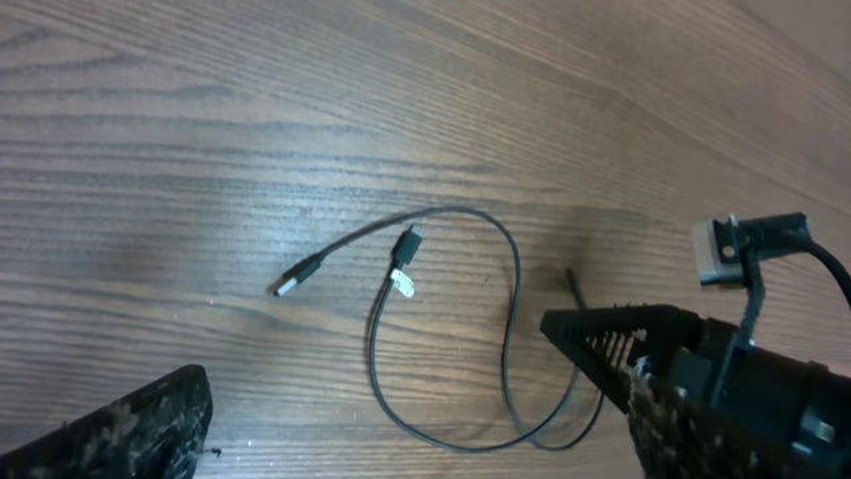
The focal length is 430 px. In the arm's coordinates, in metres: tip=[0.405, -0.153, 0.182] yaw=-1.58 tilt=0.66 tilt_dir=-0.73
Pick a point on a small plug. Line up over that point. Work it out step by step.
Small plug: pixel (309, 265)
Spot straight below the gripper: (285, 299)
Offset right in the image ~ 0.014 m
Offset up in the image ~ 0.021 m
Image right, in the arm's axes = (cos(yaw), sin(yaw)) = (cos(-1.58), sin(-1.58)) = (-0.009, -1.000)
Image up, in the arm's axes = (-sin(yaw), cos(yaw)) = (1.000, -0.009)
Move = offset right * image right + offset up * image up = 0.014 * (-0.009, -1.000) + 0.021 * (1.000, -0.009) = (0.021, -0.014) m
Target = tip + move = (0.405, -0.153) + (0.021, -0.014) = (0.426, -0.167) m
Length of the move = sqrt(0.021**2 + (-0.014)**2) = 0.025 m
Already lined up (within 0.02 m)? 0.025 >= 0.02, so no
